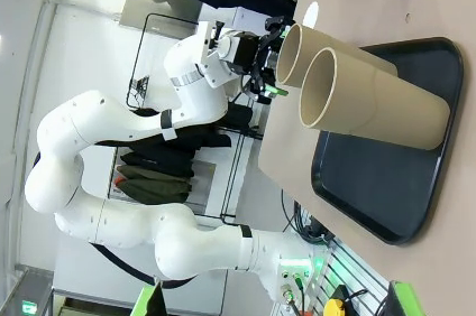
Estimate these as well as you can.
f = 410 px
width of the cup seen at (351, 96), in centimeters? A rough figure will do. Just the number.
7
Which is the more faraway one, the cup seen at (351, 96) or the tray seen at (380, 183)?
tray
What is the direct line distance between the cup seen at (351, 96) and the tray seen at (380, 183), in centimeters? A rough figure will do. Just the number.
21
